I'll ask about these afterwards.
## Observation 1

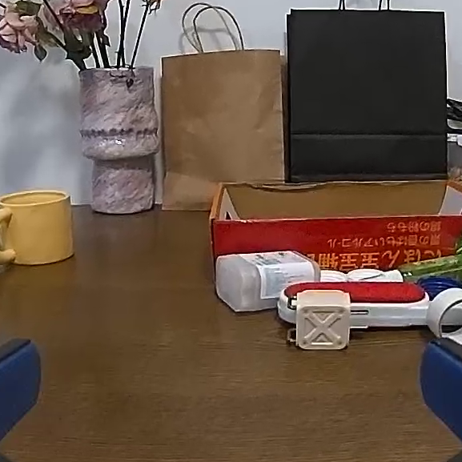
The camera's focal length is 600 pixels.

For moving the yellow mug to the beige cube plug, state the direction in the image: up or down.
down

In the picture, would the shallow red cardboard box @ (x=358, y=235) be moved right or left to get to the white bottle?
left

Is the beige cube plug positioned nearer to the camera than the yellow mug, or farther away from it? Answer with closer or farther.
closer

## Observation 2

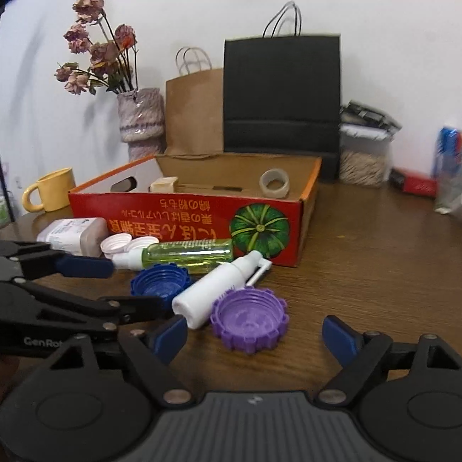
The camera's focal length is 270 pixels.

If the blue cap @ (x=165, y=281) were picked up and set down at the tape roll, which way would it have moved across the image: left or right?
right

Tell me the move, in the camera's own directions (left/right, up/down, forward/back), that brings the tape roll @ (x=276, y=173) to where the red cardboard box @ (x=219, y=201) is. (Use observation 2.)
2.7 inches left, 3.4 inches down and 7.3 inches back

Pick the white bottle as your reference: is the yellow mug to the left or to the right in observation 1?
left

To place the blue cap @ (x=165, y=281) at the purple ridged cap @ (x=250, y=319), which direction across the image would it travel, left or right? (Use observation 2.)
right

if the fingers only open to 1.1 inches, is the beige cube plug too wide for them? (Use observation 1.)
yes

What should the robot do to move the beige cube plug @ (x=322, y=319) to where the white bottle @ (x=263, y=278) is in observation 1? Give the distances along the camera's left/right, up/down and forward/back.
1.7 inches left, 0.9 inches up and 2.9 inches forward

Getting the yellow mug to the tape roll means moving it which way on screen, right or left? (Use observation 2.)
right

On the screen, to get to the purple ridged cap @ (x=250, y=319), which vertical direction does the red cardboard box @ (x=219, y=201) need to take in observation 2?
down

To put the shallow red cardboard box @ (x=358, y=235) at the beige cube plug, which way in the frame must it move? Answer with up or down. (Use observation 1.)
down

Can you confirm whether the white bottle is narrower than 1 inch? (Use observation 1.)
no

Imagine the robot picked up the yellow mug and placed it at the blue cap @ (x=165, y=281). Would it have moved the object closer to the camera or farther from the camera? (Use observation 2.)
closer

